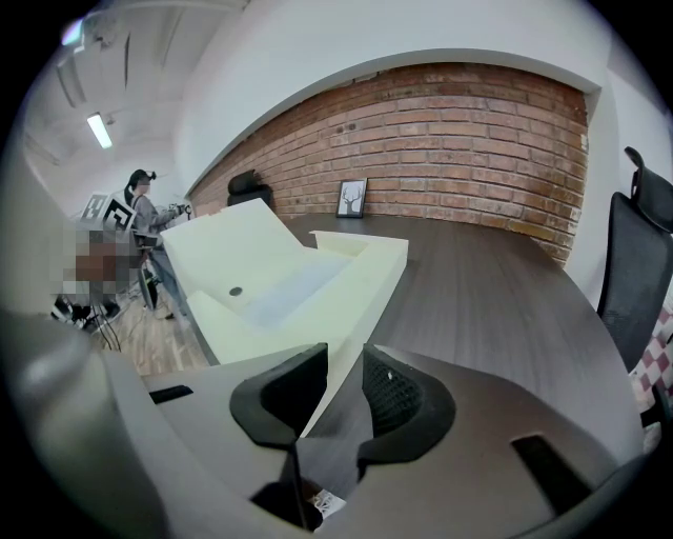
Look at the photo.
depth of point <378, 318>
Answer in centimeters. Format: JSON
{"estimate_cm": 19}
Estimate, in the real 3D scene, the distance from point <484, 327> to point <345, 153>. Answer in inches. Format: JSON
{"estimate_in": 34}
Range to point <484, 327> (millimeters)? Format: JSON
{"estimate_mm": 161}
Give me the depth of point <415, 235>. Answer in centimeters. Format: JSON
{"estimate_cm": 47}
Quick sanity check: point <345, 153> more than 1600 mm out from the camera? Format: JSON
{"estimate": false}
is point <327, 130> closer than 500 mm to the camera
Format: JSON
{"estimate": false}
